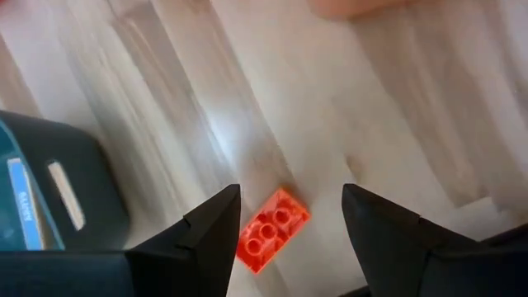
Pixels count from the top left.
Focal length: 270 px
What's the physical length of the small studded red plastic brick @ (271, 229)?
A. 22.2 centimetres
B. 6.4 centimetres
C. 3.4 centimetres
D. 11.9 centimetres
B. 6.4 centimetres

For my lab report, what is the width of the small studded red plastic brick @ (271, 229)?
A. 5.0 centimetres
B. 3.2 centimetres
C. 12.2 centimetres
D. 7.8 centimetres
B. 3.2 centimetres

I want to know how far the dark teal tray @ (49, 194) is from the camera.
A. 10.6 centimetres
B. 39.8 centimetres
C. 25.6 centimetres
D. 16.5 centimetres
D. 16.5 centimetres

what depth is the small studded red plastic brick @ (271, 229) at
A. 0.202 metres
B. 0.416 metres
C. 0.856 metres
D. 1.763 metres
A. 0.202 metres

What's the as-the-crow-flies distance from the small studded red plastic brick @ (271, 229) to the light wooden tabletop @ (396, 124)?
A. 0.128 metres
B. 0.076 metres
A. 0.128 metres

